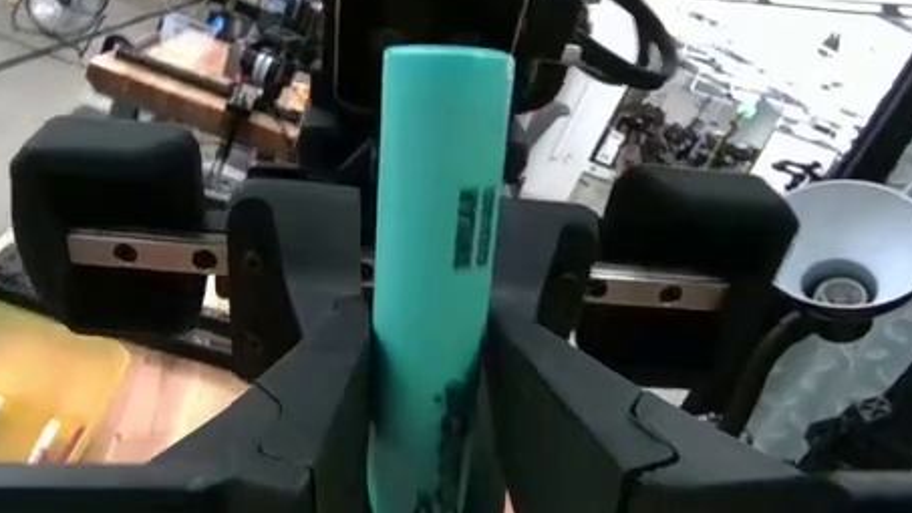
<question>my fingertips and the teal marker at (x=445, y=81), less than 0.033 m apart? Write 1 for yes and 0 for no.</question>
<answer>0</answer>
